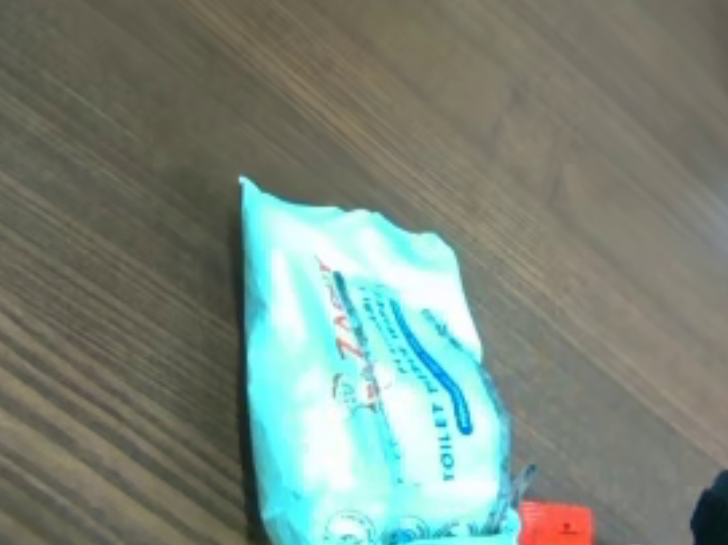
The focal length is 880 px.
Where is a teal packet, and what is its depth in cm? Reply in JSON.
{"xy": [361, 379], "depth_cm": 21.3}
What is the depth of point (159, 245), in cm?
24.2
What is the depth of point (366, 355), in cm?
21.8
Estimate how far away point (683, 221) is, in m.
0.407
